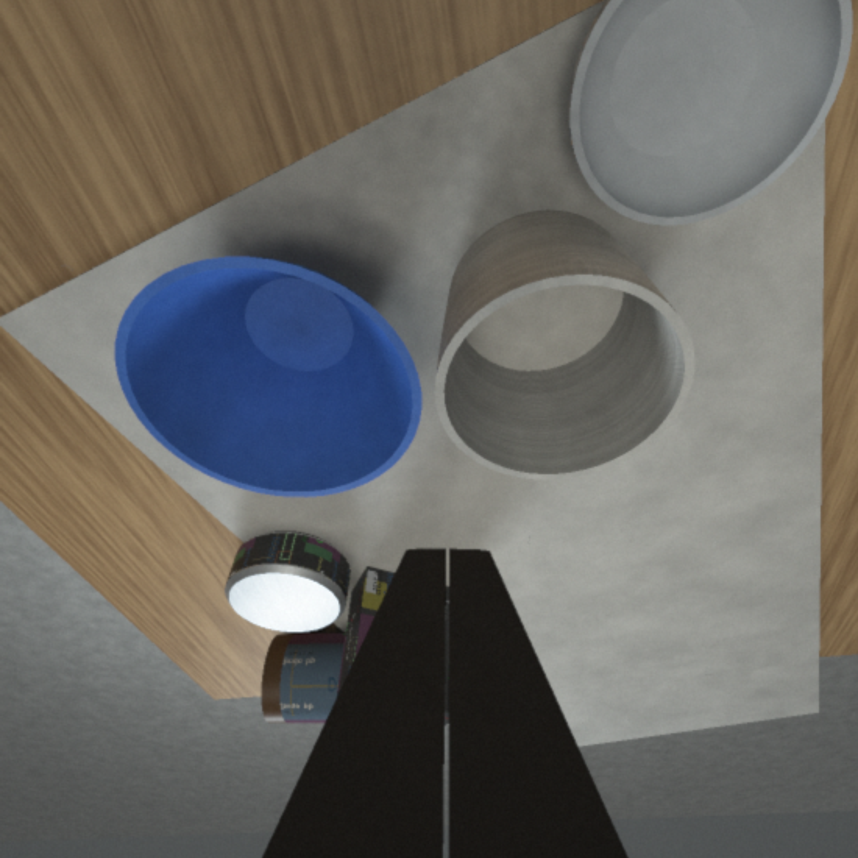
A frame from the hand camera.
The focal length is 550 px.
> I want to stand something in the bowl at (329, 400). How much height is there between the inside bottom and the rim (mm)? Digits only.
57
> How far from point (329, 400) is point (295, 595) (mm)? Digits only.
166
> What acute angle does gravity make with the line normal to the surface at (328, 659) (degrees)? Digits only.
89
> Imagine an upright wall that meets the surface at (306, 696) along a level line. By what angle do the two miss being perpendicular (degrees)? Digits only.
42
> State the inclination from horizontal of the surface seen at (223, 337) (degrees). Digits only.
59
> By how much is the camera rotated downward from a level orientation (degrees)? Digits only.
48
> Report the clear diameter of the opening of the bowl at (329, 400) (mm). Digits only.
118
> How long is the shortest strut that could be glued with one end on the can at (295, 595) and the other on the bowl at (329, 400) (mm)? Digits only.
108
